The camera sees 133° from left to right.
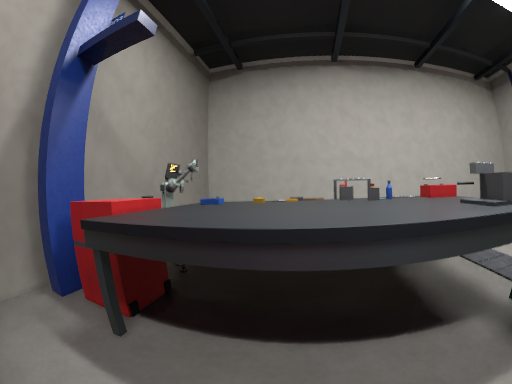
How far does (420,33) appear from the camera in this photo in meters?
3.57

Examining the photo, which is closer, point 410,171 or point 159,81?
point 159,81

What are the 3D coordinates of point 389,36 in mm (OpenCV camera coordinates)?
(3426, -3991, 3921)

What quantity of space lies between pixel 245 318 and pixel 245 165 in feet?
16.21

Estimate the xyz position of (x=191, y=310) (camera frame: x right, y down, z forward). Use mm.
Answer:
(-544, 1000, 1621)

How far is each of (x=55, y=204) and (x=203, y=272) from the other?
1871 mm

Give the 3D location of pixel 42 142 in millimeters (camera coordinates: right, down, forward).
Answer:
(-2137, -495, 1425)

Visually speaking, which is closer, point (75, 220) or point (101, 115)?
point (75, 220)

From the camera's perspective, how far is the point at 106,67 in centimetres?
242.6

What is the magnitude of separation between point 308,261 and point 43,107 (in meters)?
3.00

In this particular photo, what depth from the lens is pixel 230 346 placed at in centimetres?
116.9

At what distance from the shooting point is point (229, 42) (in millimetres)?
4616

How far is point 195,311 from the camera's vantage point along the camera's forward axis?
160.9 cm

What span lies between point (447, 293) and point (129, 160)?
14.720 ft

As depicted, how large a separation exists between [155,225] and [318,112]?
575.1 cm

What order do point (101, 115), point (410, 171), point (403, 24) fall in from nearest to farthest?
point (101, 115) < point (403, 24) < point (410, 171)

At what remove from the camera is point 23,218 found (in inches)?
53.58

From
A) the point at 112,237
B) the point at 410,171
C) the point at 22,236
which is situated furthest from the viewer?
the point at 410,171

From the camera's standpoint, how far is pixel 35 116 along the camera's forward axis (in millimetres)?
1452

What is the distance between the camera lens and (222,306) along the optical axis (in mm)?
1716

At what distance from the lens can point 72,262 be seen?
1.64 meters

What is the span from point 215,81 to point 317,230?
6771 millimetres

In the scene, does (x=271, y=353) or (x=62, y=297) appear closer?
(x=271, y=353)
